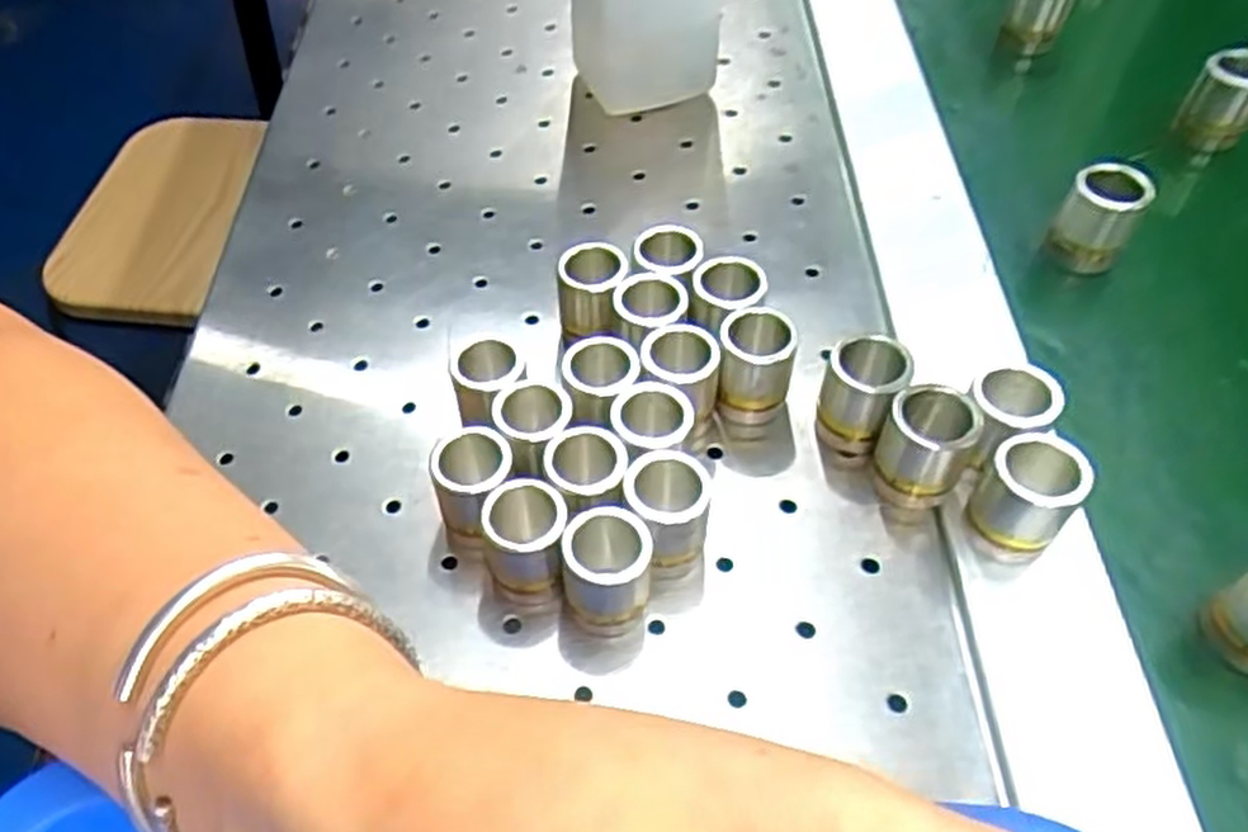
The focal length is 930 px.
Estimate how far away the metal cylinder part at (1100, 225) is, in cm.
31.7
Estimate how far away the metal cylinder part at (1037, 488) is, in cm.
25.3
